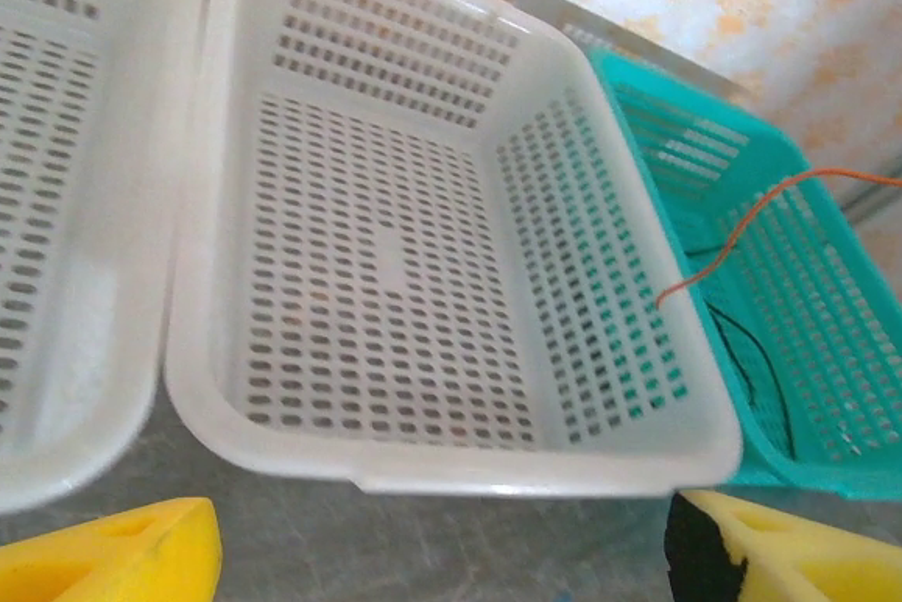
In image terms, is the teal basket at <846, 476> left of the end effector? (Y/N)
N.

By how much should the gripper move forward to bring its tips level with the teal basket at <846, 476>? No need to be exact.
18 centimetres.

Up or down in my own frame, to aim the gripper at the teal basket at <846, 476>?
Down.

